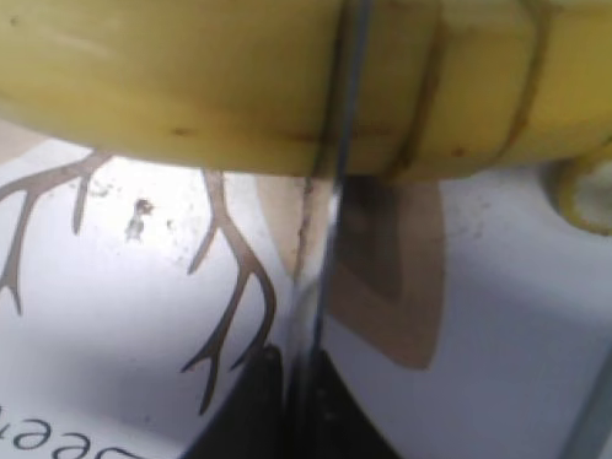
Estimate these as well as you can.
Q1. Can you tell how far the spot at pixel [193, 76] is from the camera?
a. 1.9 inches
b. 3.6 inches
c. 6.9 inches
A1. b

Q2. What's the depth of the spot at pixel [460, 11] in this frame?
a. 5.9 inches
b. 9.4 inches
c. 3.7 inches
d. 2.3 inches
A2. c

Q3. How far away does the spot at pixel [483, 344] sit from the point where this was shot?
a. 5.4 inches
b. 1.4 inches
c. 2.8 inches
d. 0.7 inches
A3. a

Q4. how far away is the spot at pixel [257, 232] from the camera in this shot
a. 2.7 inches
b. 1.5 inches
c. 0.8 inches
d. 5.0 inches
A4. d

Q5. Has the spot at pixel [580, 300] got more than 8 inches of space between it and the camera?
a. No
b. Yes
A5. a

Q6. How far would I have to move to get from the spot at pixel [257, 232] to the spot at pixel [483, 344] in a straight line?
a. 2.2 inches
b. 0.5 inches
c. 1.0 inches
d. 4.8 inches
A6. a

